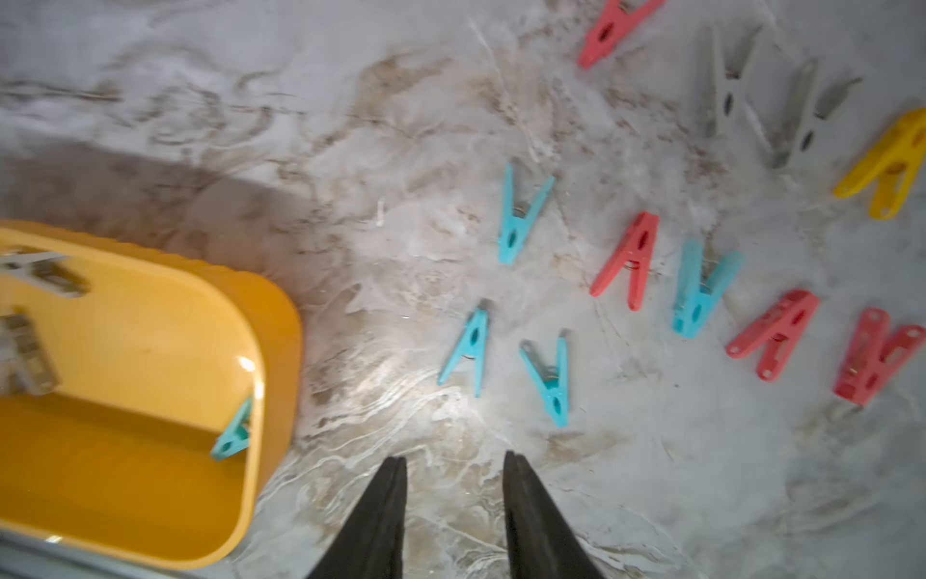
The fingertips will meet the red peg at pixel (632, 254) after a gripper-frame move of 105 mm to the right, 17 mm up and 123 mm forward.
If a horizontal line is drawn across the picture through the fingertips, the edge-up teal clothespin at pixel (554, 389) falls above it.
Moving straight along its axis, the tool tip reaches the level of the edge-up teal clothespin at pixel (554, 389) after 101 mm.
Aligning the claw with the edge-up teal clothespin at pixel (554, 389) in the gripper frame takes 63 mm to the right and 63 mm down.
